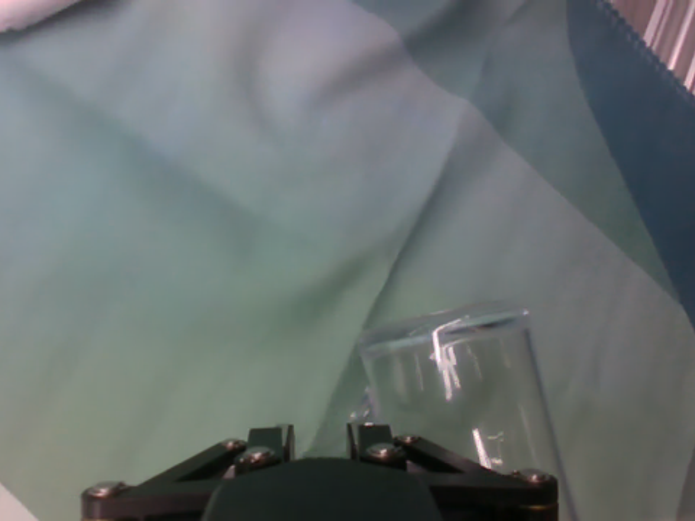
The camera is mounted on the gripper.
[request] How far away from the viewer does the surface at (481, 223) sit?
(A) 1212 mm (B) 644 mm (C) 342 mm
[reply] C
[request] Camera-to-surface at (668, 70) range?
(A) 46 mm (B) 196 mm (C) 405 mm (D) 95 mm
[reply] C
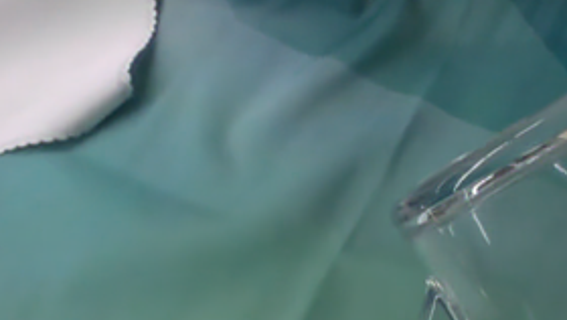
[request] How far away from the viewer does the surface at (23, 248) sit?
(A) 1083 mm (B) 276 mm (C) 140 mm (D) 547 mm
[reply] D
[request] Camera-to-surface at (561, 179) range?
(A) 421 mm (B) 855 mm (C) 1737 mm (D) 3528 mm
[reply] A
